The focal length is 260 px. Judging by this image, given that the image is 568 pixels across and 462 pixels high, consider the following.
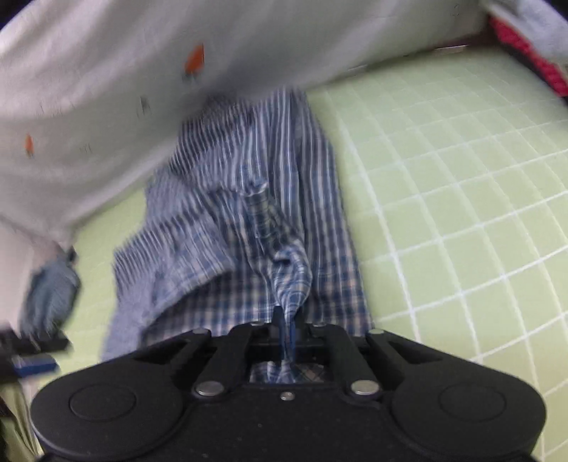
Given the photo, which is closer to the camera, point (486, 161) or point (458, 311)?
point (458, 311)

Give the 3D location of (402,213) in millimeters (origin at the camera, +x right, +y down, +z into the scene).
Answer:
(110, -33, 240)

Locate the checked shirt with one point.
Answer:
(249,213)

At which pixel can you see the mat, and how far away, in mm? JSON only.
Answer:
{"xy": [444, 178], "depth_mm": 243}

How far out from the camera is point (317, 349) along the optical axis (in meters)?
0.090

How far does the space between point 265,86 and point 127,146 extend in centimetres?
32.2

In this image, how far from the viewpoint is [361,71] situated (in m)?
0.358

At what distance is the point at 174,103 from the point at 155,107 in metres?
0.039

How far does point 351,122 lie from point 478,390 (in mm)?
376

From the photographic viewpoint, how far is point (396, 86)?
36.3 cm

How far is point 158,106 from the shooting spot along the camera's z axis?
0.404m

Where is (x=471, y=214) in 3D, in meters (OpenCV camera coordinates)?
(0.175, -0.031, 0.209)

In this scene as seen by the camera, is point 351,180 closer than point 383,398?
No

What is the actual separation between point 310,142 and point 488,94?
31.4 centimetres

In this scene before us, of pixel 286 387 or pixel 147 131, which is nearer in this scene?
pixel 286 387

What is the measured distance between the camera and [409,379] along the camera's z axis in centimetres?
5.6

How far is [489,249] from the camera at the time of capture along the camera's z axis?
185 mm

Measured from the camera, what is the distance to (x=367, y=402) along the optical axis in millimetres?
50

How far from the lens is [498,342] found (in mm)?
145
